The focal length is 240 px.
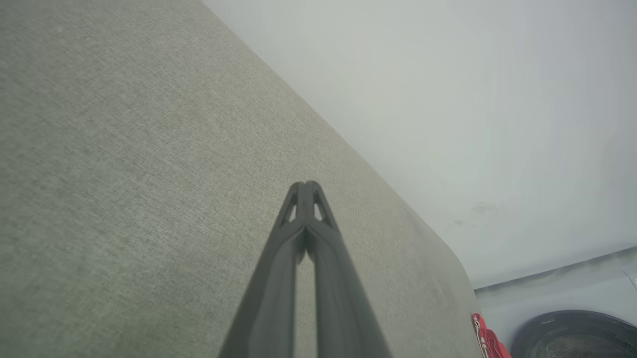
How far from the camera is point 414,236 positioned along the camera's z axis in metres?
0.467

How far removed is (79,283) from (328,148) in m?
0.322

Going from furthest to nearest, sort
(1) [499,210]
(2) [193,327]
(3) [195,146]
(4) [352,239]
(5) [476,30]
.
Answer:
1. (1) [499,210]
2. (5) [476,30]
3. (4) [352,239]
4. (3) [195,146]
5. (2) [193,327]

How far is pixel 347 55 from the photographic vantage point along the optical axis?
562mm

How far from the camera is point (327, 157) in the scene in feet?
1.219

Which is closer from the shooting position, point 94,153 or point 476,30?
point 94,153

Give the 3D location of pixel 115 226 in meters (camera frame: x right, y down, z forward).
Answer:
(-0.121, 0.034, 0.142)

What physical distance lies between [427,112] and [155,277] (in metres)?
0.653

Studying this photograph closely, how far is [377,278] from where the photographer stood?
0.995 ft

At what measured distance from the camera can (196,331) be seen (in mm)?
148

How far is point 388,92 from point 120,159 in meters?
0.573

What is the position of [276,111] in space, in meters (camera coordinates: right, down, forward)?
(-0.056, -0.082, 0.339)

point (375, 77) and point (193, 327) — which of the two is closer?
point (193, 327)

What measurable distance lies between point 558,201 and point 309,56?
912 millimetres

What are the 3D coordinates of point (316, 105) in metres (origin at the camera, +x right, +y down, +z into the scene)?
(-0.001, -0.171, 0.643)

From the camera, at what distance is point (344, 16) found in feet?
1.688

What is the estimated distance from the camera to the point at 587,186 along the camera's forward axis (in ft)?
2.367

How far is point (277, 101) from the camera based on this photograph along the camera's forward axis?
0.359 m

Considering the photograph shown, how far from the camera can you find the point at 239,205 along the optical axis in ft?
0.694

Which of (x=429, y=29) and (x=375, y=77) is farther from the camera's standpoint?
(x=375, y=77)

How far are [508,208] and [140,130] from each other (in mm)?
1011

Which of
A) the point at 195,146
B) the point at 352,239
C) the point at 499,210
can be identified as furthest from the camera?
the point at 499,210

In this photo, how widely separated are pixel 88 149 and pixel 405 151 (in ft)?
2.255
